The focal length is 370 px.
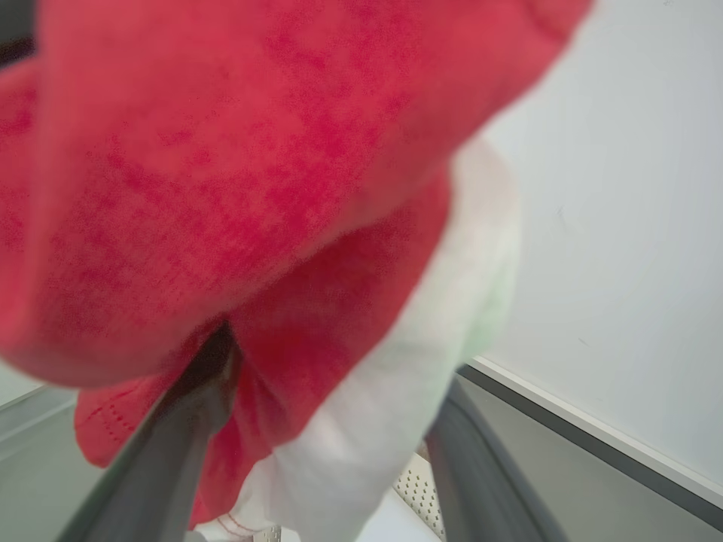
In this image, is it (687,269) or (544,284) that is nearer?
(687,269)

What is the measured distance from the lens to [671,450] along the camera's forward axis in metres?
0.536

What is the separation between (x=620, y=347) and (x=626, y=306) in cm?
6.6

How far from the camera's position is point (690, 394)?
19.55 inches

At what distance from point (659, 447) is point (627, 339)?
178 millimetres

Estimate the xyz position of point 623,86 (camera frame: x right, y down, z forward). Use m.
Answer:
(0.286, -0.203, 0.439)

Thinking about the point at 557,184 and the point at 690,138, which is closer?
the point at 690,138

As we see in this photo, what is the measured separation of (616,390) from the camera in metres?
0.572

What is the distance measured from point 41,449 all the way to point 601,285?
0.901m

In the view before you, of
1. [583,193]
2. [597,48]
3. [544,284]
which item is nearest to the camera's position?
[597,48]

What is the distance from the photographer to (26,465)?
510 mm

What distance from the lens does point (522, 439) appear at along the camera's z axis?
0.631 m

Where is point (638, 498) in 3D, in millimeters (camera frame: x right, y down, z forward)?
(401, 329, 532)

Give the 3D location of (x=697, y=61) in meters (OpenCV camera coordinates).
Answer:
(0.325, -0.203, 0.385)

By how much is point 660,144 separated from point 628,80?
0.252 ft

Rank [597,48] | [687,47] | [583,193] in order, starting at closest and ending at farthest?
[687,47] → [597,48] → [583,193]

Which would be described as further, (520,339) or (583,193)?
(520,339)

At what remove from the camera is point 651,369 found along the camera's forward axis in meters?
0.525

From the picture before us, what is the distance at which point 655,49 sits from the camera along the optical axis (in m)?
0.406

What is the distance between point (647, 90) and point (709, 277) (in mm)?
219

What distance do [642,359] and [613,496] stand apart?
20.8 centimetres

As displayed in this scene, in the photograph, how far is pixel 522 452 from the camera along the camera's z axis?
60.6 centimetres

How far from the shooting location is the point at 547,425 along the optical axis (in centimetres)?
64.9
